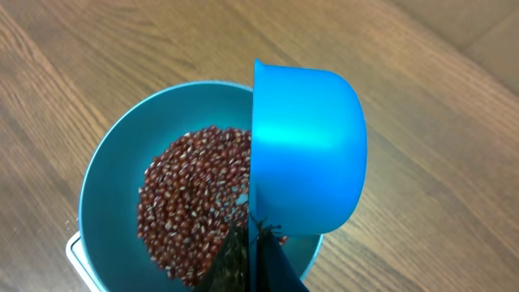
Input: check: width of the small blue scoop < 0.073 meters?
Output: yes
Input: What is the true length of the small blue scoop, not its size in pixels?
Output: 0.071 meters
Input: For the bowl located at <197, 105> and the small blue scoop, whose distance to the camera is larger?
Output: the bowl
